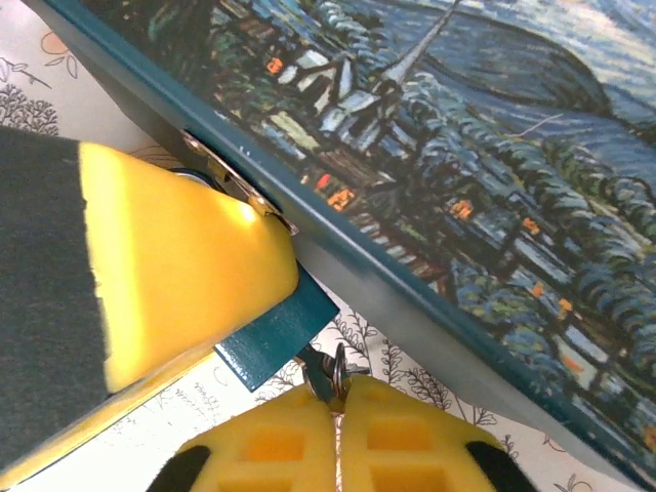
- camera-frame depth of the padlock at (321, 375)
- around 3.6 in
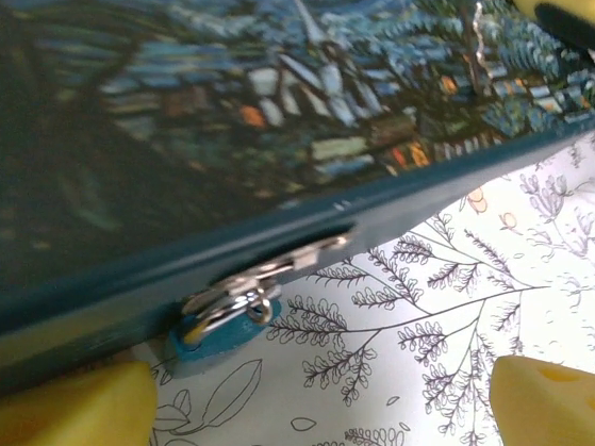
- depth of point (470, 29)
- around 3.0 in
